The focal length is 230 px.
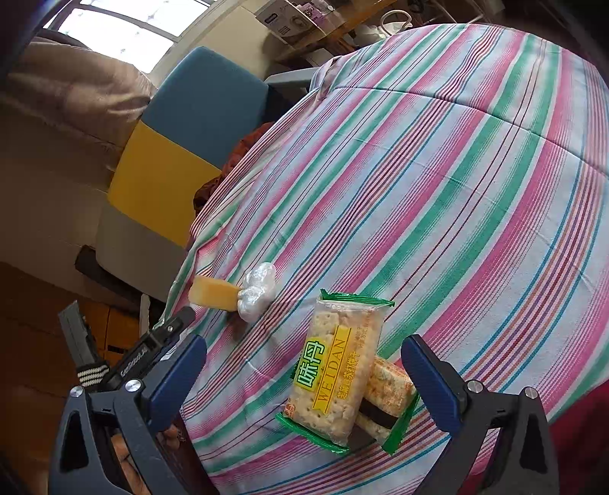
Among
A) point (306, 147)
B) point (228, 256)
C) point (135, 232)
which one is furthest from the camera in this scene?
point (135, 232)

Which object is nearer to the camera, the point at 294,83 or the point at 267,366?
the point at 267,366

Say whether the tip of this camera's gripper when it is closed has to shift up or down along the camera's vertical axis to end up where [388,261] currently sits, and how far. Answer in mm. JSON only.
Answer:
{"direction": "up", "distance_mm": 41}

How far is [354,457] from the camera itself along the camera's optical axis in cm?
13.6

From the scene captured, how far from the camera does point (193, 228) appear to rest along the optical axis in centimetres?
42.4

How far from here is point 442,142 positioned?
171mm

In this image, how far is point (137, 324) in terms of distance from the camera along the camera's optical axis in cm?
129.0

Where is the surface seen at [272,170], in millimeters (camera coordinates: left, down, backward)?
(50, -157, -359)

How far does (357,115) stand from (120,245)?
109.5 centimetres

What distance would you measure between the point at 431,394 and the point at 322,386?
0.078 m

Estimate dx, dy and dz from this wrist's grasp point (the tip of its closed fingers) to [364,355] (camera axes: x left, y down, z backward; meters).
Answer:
(-0.036, 0.017, -0.002)

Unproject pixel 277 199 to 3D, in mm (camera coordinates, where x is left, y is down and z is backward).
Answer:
(37, -94, -319)

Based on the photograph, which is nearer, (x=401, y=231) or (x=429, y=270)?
(x=429, y=270)

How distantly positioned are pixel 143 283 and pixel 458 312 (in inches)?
49.12

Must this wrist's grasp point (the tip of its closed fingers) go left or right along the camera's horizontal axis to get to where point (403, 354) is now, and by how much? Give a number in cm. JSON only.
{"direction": "right", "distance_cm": 4.9}

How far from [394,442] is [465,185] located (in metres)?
0.196

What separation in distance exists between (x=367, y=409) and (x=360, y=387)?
2.1 centimetres

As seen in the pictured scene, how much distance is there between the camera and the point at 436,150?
174 millimetres

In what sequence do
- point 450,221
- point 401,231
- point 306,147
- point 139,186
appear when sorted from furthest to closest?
point 139,186 > point 306,147 > point 401,231 > point 450,221

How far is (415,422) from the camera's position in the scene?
12.0cm

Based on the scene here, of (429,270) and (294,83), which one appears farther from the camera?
(294,83)

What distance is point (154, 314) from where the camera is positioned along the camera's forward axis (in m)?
1.029

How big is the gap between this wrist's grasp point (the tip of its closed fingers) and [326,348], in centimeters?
2.7

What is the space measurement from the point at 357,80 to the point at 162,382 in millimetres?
441

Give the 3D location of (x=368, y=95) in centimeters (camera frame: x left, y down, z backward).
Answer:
(-9.4, -24.6, -26.1)

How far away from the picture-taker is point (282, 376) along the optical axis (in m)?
0.217

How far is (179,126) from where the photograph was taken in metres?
0.661
